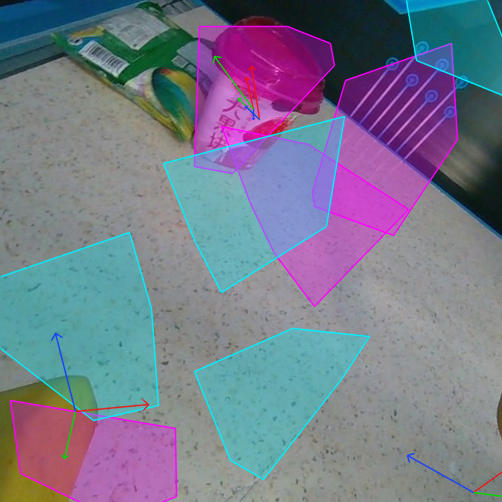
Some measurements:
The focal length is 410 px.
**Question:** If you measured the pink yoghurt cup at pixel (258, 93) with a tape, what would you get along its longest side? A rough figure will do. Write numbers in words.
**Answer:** Five inches

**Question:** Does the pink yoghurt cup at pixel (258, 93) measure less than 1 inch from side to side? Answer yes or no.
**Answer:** No

